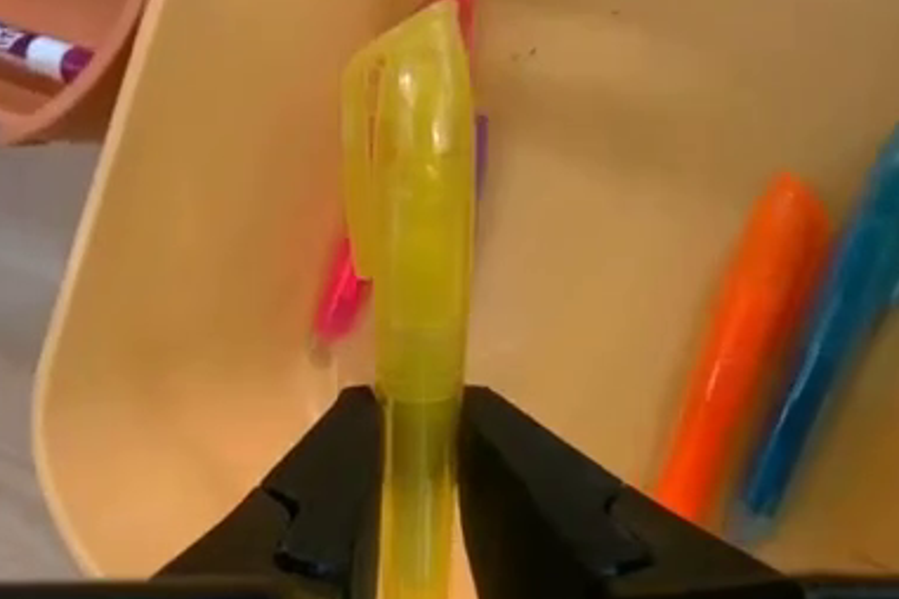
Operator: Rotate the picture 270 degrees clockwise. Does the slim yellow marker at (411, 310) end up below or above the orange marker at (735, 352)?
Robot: Below
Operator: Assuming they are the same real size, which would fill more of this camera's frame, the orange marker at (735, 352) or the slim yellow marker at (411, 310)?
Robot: The slim yellow marker
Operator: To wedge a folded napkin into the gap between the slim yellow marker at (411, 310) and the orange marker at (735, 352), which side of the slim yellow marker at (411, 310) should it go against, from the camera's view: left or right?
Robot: Right
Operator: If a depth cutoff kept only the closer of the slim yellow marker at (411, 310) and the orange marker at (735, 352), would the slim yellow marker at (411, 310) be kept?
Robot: Yes
